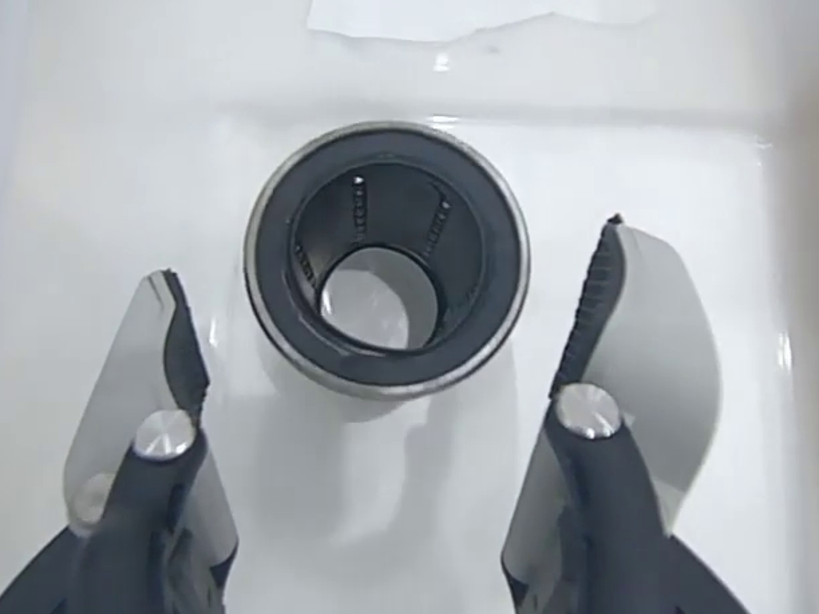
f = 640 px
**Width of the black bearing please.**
5.1 centimeters.

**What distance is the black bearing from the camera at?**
11.1 centimeters.

